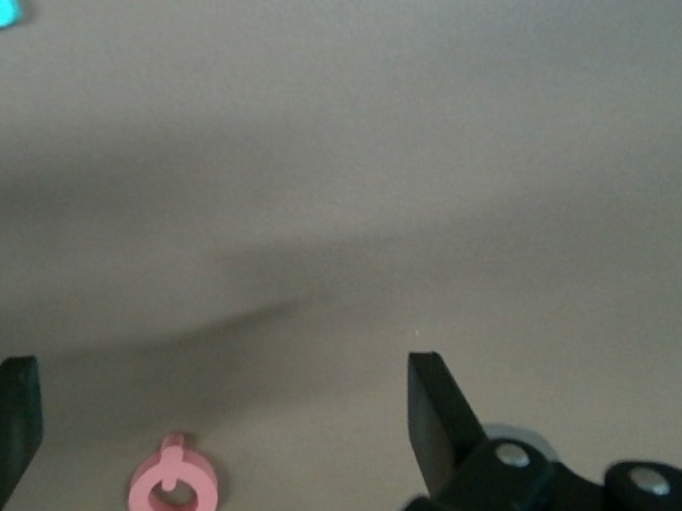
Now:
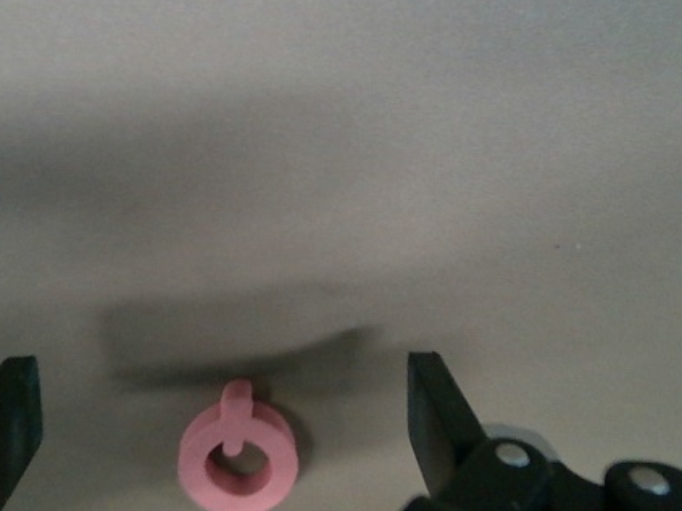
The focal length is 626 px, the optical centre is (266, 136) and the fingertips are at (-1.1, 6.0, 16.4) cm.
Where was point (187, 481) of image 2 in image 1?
[135, 510]
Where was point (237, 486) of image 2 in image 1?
out of view
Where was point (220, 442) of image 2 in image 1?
[160, 480]
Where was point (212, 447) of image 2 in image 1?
[154, 484]
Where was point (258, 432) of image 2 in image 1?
[188, 473]
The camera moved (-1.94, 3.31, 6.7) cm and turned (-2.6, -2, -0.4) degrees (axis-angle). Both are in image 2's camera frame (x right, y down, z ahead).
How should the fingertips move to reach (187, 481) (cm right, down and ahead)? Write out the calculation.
Match in image 1: (135, 510)
Lens distortion: small
Corrected for the turn = (135, 510) rotated by (2.6, 2, 0.4) degrees = (158, 469)
Disparity in x = 158 - 187 = -29 px
Pixels from centre = 158 - 266 = -108 px
Depth = (focal length * move right - pixels from centre * move ahead) / disparity = (626 * (-1.94) - (-108) * 6.7) / (-29) = (-1214.44 - (-723.6)) / (-29) = -490.84 / (-29) = 16.9 cm
Right of the camera = (x - centre x) * depth / focal length = (187 - 266) * 16.9 / 626 = -2.1 cm
Down from the camera = (y - centre y) * depth / focal length = (481 - 136) * 16.9 / 626 = 9.3 cm
Offset = (right, down, depth) - fingertips = (-2.1, 9.3, 16.9) - (-1.1, 6.0, 16.4) = (-1.0, 3.3, 0.5) cm
Would the fingertips close on that exact spot? no
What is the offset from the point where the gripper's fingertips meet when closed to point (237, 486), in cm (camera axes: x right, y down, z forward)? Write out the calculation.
Match in image 1: out of view, so can't triangulate
Estimated depth ≈ 17.2 cm
Right of the camera = (x - centre x) * depth / focal length = (237 - 266) * 17.2 / 626 = -0.8 cm
Down from the camera = (y - centre y) * depth / focal length = (486 - 136) * 17.2 / 626 = 9.6 cm
Offset = (right, down, depth) - fingertips = (-0.8, 9.6, 17.2) - (-1.1, 6.0, 16.4) = (0.3, 3.6, 0.8) cm
Would the fingertips close on that exact spot? no
